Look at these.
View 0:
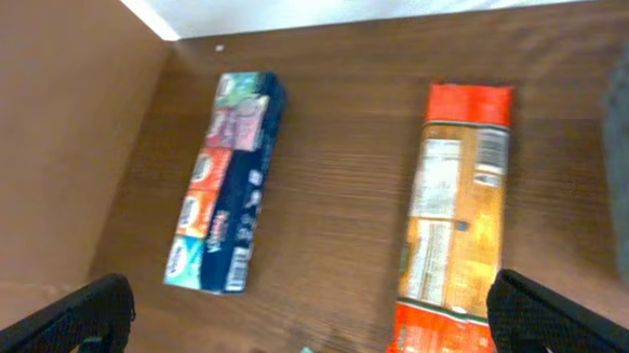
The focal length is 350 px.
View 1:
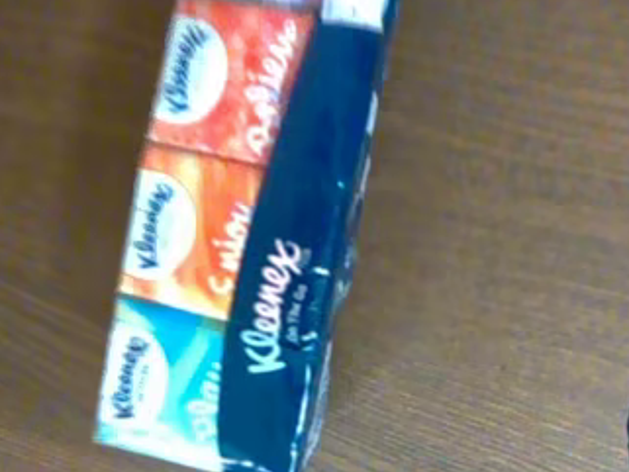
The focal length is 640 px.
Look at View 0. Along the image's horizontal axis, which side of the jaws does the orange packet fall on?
right
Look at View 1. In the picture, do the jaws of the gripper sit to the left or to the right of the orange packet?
right
